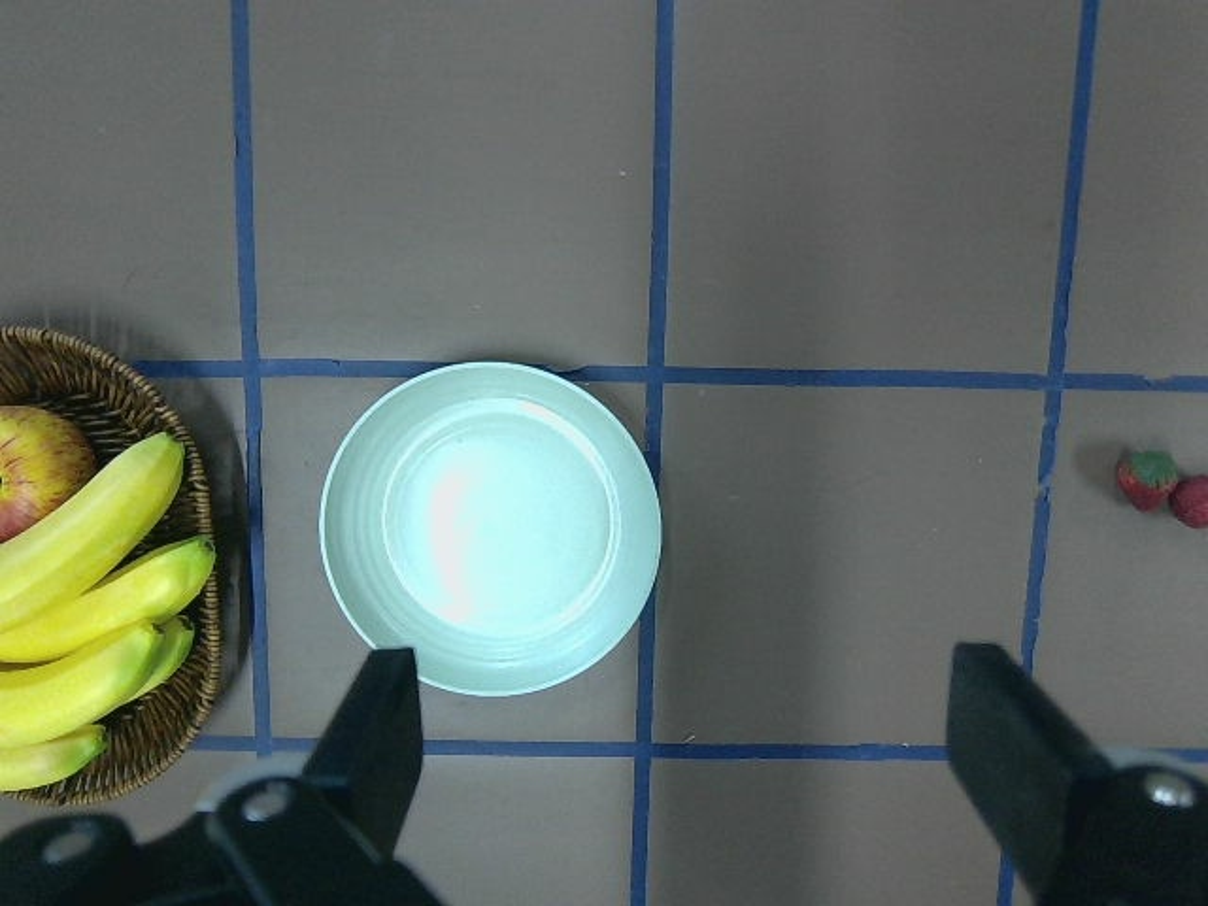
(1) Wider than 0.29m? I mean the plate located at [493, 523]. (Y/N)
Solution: N
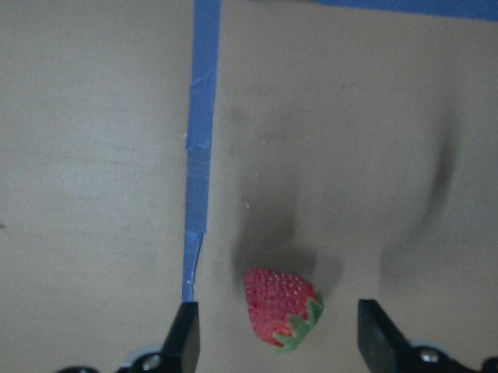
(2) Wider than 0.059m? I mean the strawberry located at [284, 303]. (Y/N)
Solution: N
